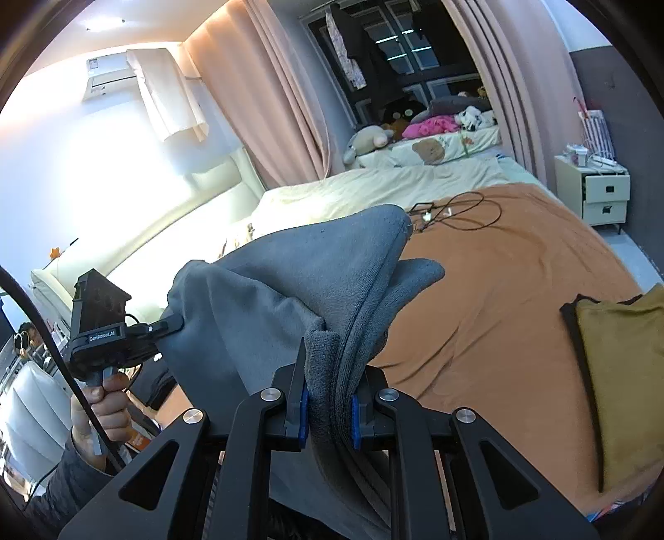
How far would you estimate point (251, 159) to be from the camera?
76.42 inches

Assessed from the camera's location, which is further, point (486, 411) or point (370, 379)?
point (486, 411)

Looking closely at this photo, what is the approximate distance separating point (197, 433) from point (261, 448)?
0.068ft

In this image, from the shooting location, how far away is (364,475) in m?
0.097

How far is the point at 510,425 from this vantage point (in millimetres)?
266

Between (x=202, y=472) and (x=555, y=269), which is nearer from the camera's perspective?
(x=202, y=472)

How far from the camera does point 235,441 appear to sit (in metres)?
0.060

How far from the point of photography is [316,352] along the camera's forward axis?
0.305 feet

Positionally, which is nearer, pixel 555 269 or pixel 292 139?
pixel 555 269

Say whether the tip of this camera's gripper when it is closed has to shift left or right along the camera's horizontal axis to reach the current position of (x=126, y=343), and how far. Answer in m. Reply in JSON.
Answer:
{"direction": "left", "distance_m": 0.221}

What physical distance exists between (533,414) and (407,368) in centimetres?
24.0

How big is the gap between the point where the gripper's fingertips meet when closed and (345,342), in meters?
0.035

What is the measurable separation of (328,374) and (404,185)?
1.336 m

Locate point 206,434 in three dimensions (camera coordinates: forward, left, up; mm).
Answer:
(66, 39, -49)

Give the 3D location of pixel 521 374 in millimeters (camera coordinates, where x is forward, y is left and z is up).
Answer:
(325, -309, -156)

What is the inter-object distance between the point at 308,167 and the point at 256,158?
0.461m

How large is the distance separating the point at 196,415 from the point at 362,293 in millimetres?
76

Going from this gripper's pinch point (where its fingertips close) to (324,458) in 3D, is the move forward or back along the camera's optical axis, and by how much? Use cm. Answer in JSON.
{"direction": "back", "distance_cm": 3.7}

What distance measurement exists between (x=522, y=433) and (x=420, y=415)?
0.341m

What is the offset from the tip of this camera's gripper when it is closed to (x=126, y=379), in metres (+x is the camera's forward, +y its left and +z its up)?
(0.092, 0.236, -0.080)

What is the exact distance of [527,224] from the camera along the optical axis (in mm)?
619

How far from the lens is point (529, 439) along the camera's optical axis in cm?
23.1

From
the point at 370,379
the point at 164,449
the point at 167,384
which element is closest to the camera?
the point at 164,449

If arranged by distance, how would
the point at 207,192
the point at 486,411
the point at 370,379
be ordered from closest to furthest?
the point at 370,379 < the point at 486,411 < the point at 207,192

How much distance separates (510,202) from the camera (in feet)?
2.457

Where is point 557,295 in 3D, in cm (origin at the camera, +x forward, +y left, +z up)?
(40.9, -48.5, -3.8)

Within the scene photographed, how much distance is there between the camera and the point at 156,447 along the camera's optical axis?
0.054 metres
